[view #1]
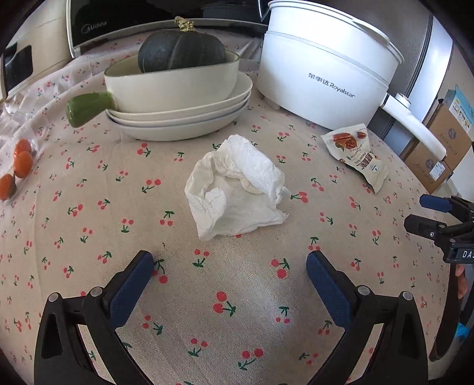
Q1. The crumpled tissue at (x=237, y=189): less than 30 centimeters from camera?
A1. Yes

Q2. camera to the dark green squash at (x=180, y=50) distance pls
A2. 12.0 centimeters

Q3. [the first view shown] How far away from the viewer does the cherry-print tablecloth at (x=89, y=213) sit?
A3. 11.7 centimeters

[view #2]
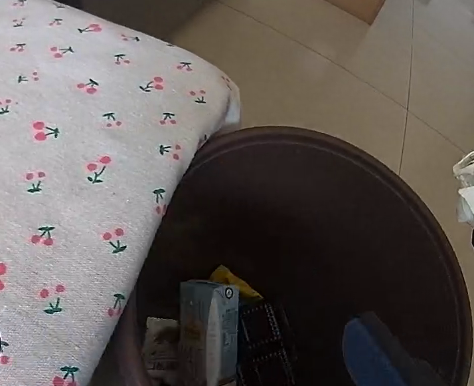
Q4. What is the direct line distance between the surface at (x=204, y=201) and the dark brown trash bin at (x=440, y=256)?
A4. 19.8 centimeters

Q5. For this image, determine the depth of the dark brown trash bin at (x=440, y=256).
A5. 29.6 centimeters

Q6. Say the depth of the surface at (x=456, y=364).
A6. 24.7 centimeters

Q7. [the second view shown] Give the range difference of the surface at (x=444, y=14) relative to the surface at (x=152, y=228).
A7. 138.5 centimeters

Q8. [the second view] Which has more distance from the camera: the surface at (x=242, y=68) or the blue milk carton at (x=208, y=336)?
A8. The surface at (x=242, y=68)

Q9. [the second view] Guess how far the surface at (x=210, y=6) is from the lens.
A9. 89.7 centimeters

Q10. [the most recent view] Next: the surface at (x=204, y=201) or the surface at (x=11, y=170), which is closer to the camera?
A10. The surface at (x=11, y=170)

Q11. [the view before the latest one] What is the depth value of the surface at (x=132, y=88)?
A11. 11.1 centimeters

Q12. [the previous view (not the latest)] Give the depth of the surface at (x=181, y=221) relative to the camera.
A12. 12.4 centimeters

